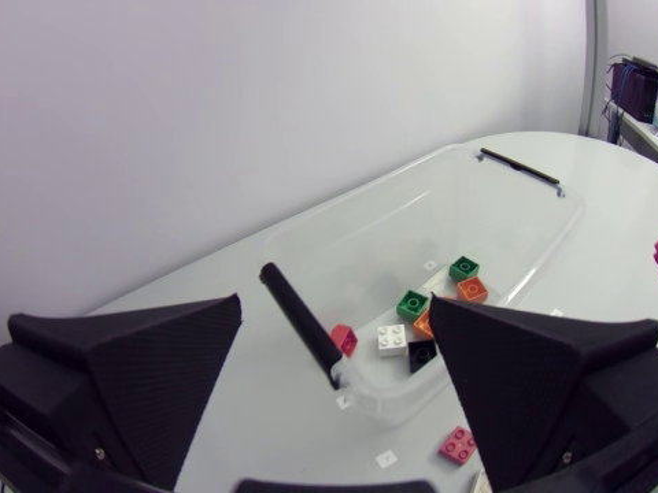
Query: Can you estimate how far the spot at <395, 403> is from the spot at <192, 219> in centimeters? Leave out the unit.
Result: 49.3
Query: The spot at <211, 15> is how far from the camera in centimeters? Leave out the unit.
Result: 35.2
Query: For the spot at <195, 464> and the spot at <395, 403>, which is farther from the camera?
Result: spot at <195, 464>
